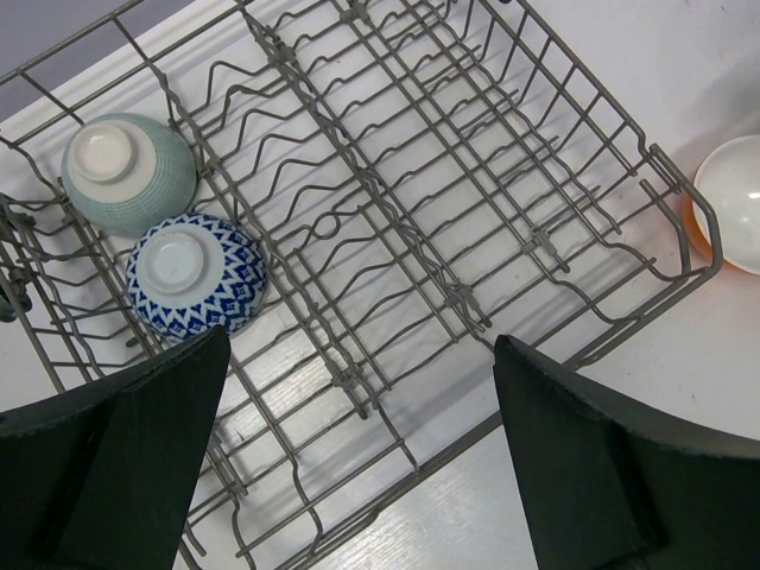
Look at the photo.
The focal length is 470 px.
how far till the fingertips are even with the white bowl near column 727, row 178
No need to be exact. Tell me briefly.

Looks like 26 cm.

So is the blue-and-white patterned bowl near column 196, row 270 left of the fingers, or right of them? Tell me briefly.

Going by the photo, left.

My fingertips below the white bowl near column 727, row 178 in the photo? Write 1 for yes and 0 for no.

1.

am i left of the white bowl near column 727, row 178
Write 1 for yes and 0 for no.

1

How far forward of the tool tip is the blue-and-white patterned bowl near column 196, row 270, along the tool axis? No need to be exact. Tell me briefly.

It's 15 cm.

